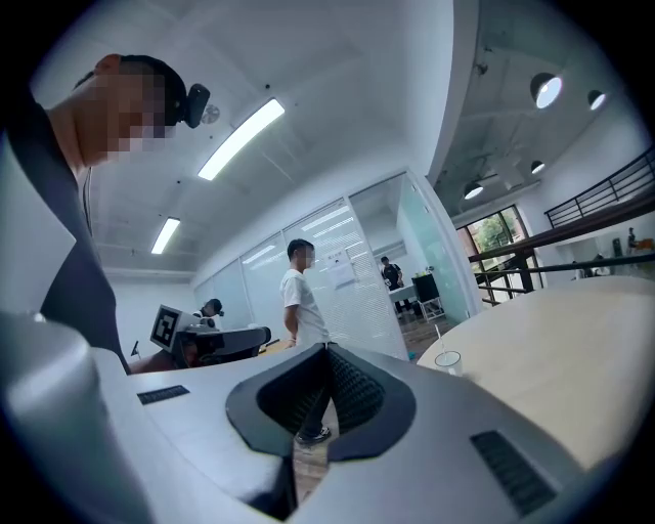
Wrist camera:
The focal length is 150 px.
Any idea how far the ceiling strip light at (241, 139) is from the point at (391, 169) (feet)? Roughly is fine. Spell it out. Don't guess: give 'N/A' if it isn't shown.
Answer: Six feet
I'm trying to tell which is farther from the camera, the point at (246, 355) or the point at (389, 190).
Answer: The point at (389, 190)
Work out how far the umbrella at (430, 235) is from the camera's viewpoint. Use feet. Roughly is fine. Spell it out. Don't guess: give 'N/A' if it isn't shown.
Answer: N/A
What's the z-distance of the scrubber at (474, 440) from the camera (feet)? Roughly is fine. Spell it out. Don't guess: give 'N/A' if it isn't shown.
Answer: N/A
